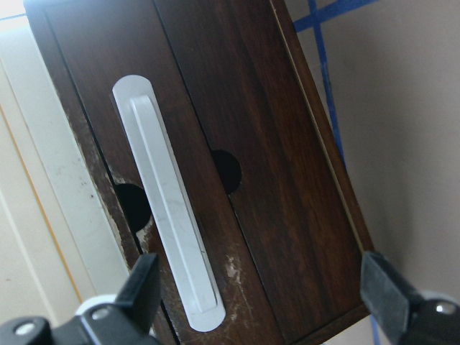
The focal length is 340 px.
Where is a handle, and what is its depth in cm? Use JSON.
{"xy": [169, 215], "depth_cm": 23.4}
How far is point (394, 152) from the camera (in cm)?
25.1
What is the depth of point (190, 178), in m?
0.272
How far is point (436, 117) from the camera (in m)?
0.208
